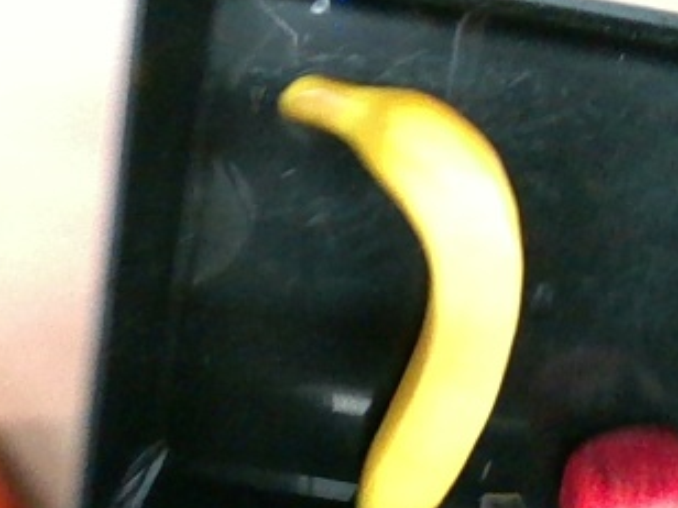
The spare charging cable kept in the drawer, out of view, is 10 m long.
Give me the depth of point (x=377, y=166). 313 millimetres
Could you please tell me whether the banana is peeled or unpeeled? The banana is unpeeled.
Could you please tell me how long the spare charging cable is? The spare charging cable is 10 m long.
For this image, determine the depth of the box located at (x=635, y=166). 346 millimetres
Any idea how far the banana located at (x=445, y=311) is from the box located at (x=635, y=166)? 98 millimetres
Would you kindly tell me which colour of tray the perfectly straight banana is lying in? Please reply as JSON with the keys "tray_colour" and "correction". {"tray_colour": "black", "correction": "The banana is curved, not straight."}
In this picture, how far from the camera is the banana located at (x=445, y=311)? 329 millimetres
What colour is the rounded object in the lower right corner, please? Red
